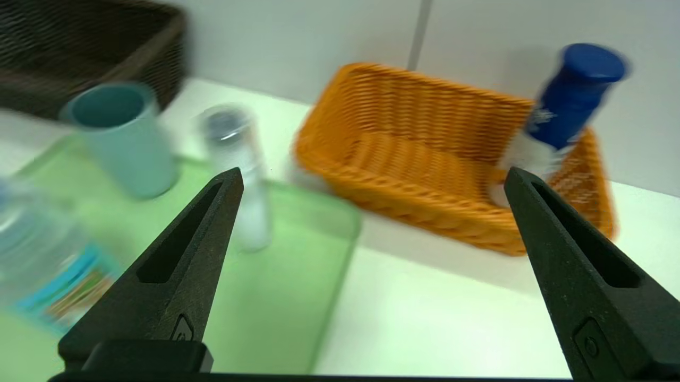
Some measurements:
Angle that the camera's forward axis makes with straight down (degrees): 41
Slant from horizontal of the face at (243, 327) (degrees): 1
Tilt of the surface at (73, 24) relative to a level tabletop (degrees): 84
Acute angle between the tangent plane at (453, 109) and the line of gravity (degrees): 16
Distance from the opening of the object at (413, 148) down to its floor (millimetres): 82
